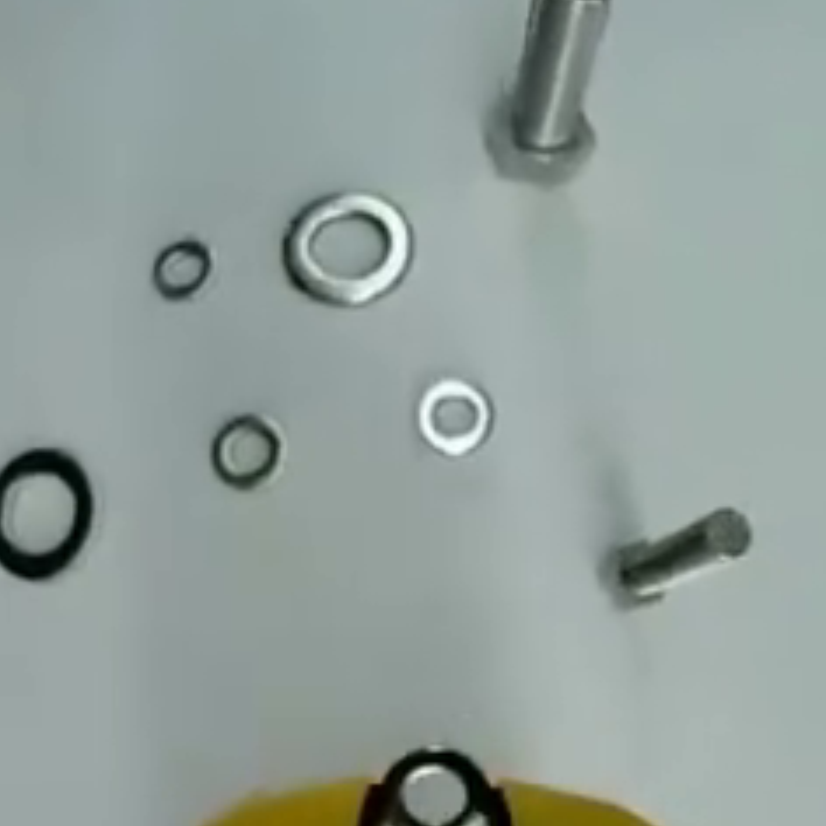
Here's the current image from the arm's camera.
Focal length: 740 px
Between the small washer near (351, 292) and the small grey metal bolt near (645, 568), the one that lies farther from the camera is the small washer.
